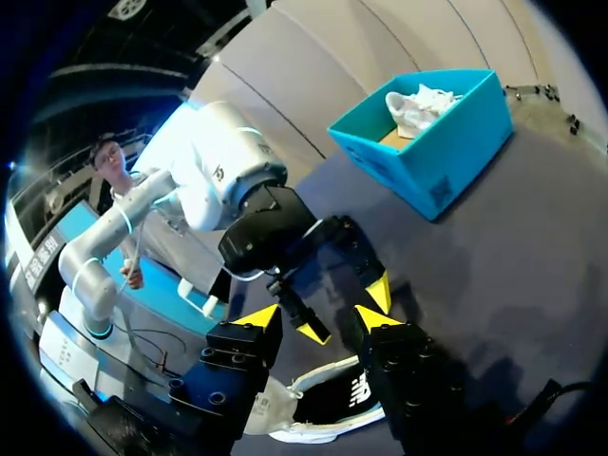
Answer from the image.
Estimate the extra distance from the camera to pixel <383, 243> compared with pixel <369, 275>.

6.5 inches

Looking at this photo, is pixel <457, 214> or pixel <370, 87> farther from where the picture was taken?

pixel <370, 87>

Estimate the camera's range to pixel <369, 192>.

18.1 inches

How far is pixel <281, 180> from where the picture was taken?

9.7 inches

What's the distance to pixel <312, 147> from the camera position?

67.7 inches

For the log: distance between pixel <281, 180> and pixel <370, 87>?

64.2 inches

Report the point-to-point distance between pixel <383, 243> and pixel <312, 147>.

63.1 inches

